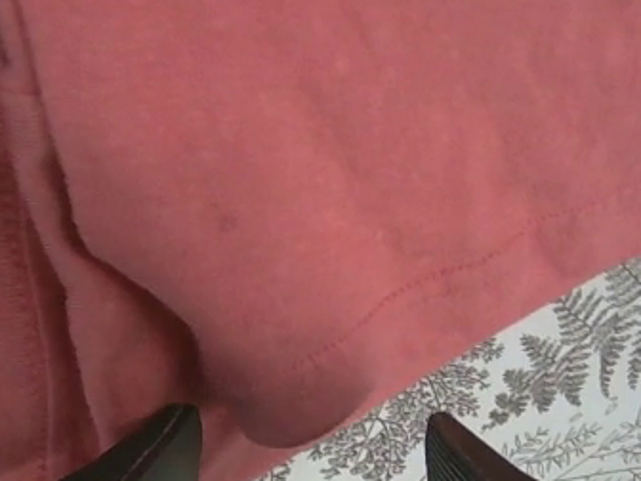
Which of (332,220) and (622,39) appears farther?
(622,39)

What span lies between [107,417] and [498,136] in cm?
9.7

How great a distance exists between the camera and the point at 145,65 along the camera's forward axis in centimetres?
11.6

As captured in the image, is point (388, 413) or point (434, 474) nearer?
point (434, 474)

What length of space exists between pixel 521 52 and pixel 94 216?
8.9 centimetres

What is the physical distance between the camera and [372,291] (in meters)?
0.149

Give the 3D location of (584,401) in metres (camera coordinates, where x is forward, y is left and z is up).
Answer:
(0.241, -0.087, -0.053)

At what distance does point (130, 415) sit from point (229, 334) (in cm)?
2.7

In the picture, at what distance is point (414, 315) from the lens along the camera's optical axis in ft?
0.524

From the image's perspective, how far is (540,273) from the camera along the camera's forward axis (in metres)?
0.184

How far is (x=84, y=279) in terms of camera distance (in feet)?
0.421

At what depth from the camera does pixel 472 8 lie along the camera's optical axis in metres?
0.144

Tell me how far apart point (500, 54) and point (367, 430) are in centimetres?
10.1

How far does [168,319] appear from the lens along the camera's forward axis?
0.140 meters

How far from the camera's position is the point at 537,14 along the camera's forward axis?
0.495ft

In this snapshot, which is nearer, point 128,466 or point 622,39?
point 128,466

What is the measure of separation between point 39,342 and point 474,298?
0.310 ft

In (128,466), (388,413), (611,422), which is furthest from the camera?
(611,422)

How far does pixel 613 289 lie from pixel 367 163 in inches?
4.48

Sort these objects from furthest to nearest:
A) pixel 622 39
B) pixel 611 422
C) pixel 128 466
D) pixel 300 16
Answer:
pixel 611 422
pixel 622 39
pixel 300 16
pixel 128 466

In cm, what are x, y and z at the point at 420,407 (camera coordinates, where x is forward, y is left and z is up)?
(20.3, -2.8, -4.6)

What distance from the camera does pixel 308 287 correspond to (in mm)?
138

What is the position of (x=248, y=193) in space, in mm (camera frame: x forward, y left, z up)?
(128, 12, 8)
